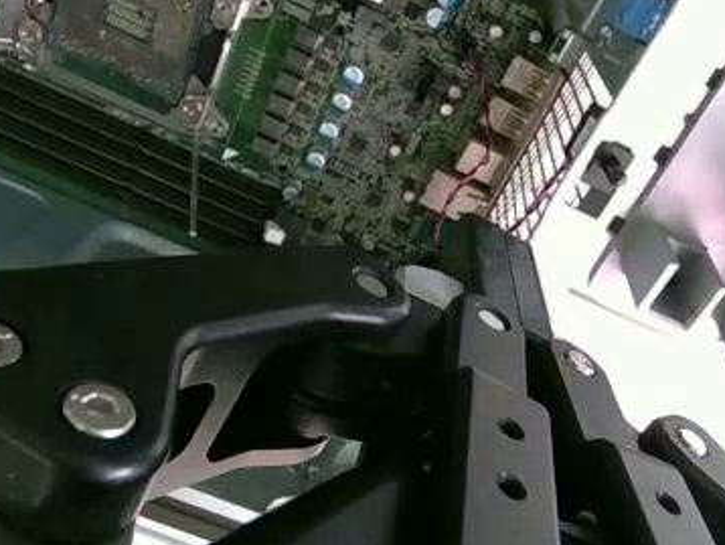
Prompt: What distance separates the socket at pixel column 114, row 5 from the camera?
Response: It's about 336 mm away.

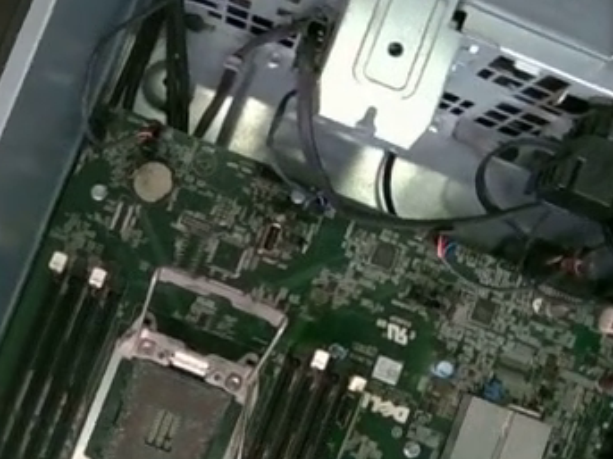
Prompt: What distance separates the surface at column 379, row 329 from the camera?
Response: It's about 367 mm away.

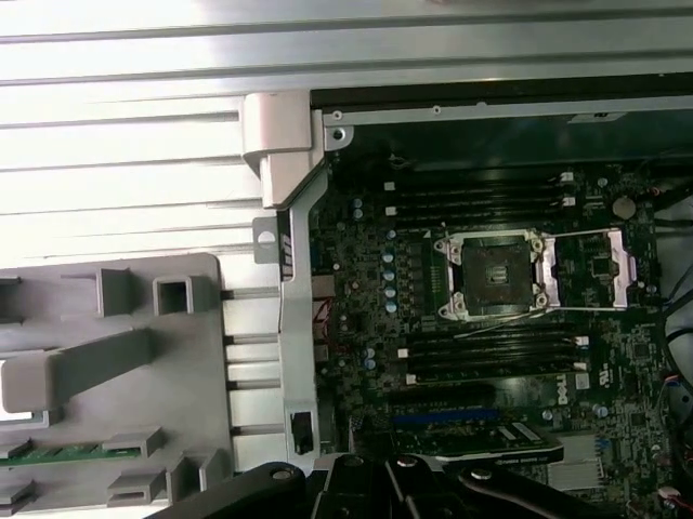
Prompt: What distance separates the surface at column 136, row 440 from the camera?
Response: It's about 346 mm away.

